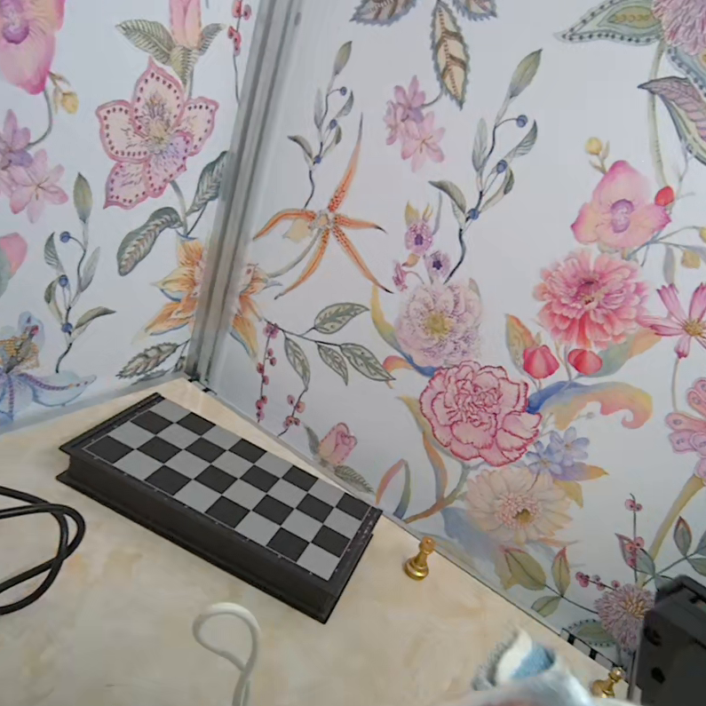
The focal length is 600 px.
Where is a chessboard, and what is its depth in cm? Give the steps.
Location: (159, 462)
Edge pixels: (95, 427), (355, 568)
Apparent span = √((355 − 95)² + (568 − 427)²) = 296 px
Physical span ≈ 31.7 cm
Depth = focal length × physical span ÷ apparent span = 600 × 31.7 ÷ 296 = 64.3 cm
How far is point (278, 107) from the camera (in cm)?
78.1
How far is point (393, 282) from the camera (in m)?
0.78
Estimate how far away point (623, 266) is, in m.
0.66
